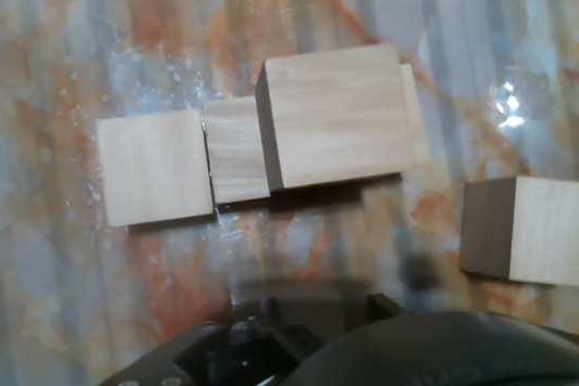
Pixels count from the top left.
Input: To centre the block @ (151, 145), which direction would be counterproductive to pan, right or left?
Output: right
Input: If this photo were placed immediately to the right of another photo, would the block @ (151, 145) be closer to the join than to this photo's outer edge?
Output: yes
